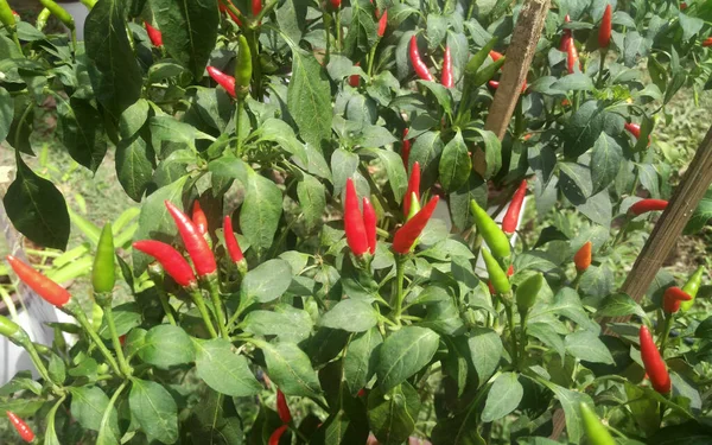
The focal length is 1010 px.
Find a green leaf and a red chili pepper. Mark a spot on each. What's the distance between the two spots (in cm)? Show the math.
Green leaf: pixel (310, 99), depth ≈ 53.7 cm
Red chili pepper: pixel (354, 222), depth ≈ 53.3 cm
Offset across the image ≈ 7.0 cm
Depth offset = 53.7 - 53.3 = 0.4 cm
Distance = sqrt(offset across the image^2 + depth offset^2) = sqrt(7.0^2 + 0.4^2) = 7.0 cm
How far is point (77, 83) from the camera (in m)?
0.556
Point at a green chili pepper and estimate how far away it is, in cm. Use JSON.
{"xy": [105, 265], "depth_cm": 49.8}
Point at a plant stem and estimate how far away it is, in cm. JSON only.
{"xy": [116, 341], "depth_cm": 50.2}
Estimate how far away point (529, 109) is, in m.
0.691
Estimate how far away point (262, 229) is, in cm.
52.9
